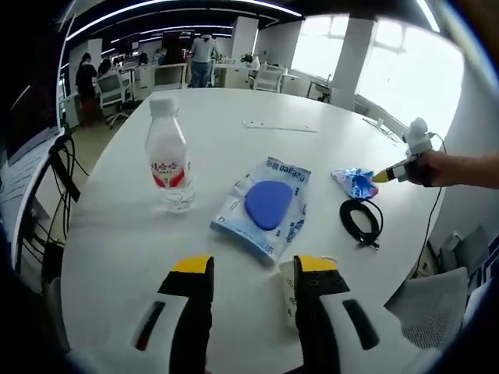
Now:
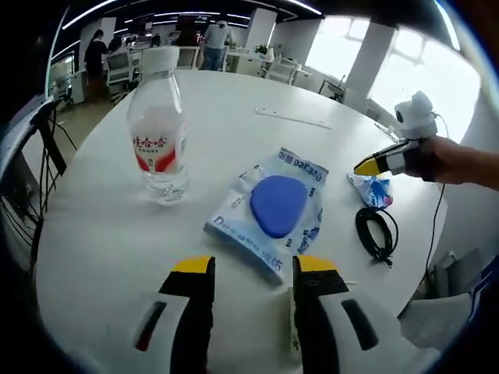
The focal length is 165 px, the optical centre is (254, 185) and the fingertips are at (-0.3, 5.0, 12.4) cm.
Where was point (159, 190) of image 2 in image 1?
[172, 201]
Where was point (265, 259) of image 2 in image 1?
[259, 246]
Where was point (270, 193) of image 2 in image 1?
[261, 196]
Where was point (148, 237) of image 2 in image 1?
[166, 238]
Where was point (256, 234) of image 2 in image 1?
[250, 228]
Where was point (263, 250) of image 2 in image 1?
[257, 239]
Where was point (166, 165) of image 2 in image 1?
[178, 181]
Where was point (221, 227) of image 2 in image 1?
[223, 223]
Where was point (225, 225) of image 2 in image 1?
[226, 222]
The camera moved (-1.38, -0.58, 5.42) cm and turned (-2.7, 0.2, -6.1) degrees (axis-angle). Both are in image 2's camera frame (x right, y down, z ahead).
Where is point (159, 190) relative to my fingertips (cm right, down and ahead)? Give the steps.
In image 1: (172, 201)
Lens distortion: too large to triangulate
Estimated depth ≈ 16.1 cm
Right of the camera ≈ -10.6 cm
Down from the camera ≈ 0.5 cm
Offset = (right, down, depth) - fingertips = (-10.6, 0.5, 16.1) - (-0.3, 5.0, 12.4) = (-10.3, -4.5, 3.7) cm
Between the fingers? no
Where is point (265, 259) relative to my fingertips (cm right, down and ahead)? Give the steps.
In image 1: (259, 246)
Lens distortion: too large to triangulate
Estimated depth ≈ 15.6 cm
Right of the camera ≈ 1.1 cm
Down from the camera ≈ 7.6 cm
Offset = (right, down, depth) - fingertips = (1.1, 7.6, 15.6) - (-0.3, 5.0, 12.4) = (1.4, 2.6, 3.2) cm
Between the fingers? no
